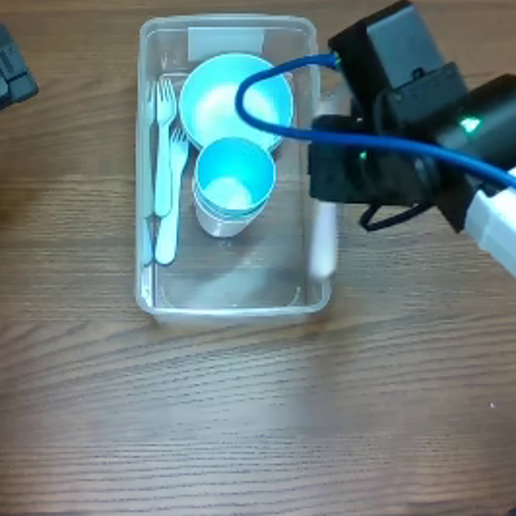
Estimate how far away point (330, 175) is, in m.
0.673
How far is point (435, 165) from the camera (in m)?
0.506
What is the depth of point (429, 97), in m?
0.558
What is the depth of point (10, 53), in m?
0.730
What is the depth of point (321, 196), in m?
0.671
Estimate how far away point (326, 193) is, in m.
0.672
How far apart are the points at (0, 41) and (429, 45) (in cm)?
36.2
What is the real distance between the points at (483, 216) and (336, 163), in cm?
19.3
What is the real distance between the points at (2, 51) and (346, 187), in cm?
30.2
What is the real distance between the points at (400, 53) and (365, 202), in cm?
16.0
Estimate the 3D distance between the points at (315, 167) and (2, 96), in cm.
25.4
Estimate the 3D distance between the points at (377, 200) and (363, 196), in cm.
1.1
